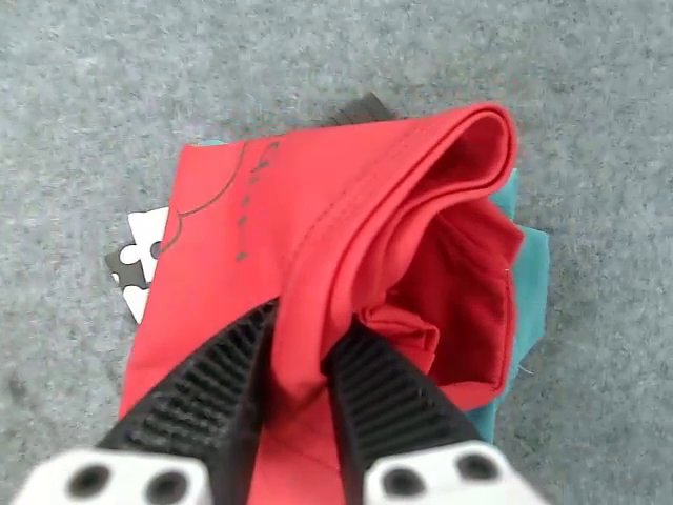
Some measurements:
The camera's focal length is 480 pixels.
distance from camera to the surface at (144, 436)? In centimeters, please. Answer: In camera coordinates, the surface at (144, 436) has a depth of 8.5 cm.
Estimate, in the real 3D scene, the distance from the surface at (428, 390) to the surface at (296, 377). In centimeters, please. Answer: Between the surface at (428, 390) and the surface at (296, 377), the distance is 3.5 cm.
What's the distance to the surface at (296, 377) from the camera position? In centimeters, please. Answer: As far as I can tell, the surface at (296, 377) is 11.7 cm from the camera.
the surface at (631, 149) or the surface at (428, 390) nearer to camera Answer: Of the surface at (631, 149) and the surface at (428, 390), the camera is closer to the surface at (428, 390).
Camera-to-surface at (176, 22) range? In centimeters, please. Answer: From where the picture was taken, the surface at (176, 22) is about 28.2 cm away.
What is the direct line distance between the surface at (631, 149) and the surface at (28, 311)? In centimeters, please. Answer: The straight-line distance between the surface at (631, 149) and the surface at (28, 311) is 35.4 cm.
